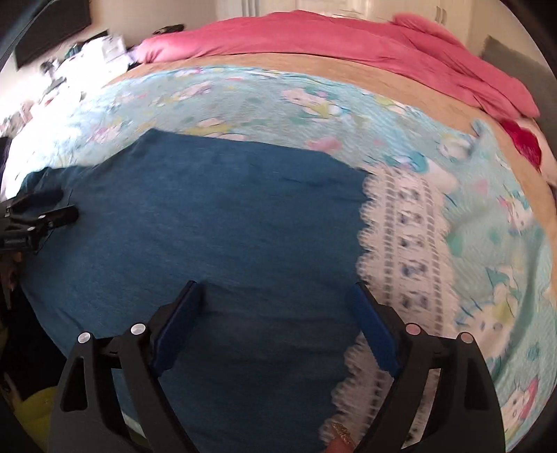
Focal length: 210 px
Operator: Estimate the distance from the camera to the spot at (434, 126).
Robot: 23.5 cm
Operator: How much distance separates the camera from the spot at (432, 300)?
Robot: 9.5 cm
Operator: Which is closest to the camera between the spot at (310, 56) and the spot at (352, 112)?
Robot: the spot at (352, 112)
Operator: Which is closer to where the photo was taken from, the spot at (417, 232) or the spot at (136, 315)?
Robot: the spot at (136, 315)
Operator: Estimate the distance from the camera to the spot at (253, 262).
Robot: 11.6 cm
